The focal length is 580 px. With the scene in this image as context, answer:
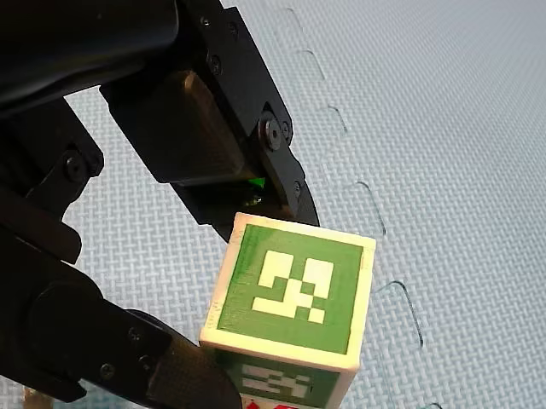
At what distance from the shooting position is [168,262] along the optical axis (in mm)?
235

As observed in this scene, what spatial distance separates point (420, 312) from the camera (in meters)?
0.228

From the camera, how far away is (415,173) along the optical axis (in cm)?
28.4

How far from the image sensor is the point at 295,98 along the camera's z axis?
0.314 metres

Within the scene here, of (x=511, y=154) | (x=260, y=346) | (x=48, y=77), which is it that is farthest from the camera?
(x=511, y=154)

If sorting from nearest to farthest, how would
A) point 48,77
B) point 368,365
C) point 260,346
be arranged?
point 48,77, point 260,346, point 368,365

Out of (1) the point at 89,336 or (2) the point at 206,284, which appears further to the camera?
(2) the point at 206,284

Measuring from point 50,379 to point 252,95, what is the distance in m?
0.072

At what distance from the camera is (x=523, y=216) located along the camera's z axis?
0.892 ft

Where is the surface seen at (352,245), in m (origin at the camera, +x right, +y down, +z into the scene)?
(0.027, 0.003, 0.125)

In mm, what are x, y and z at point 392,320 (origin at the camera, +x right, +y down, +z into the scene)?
(65, 35, 225)

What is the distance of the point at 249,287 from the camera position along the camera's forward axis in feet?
0.390

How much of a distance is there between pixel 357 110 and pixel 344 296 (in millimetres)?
218

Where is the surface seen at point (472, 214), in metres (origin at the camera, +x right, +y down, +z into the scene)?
(0.122, -0.010, 0.269)

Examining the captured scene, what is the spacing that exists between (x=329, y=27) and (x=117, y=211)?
22.0cm

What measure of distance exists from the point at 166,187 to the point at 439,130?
16.2 centimetres

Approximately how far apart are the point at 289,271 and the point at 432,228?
0.161m

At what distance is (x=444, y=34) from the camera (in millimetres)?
397

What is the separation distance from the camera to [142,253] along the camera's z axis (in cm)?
23.6

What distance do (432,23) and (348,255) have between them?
36.1 cm

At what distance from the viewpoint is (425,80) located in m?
0.346

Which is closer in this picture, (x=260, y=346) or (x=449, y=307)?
(x=260, y=346)

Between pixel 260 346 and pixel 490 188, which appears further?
pixel 490 188
